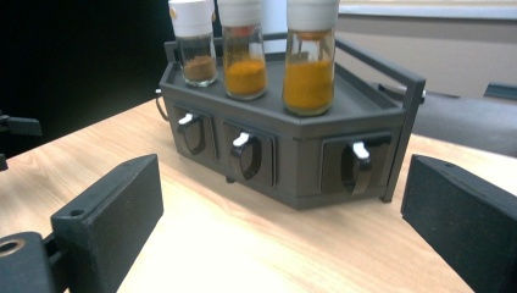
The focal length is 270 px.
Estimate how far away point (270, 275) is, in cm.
28.5
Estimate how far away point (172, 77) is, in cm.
46.3
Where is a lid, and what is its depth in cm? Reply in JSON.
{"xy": [190, 12], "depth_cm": 37.6}
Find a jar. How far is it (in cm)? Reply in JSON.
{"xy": [307, 94], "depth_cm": 31.2}
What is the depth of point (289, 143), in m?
0.308
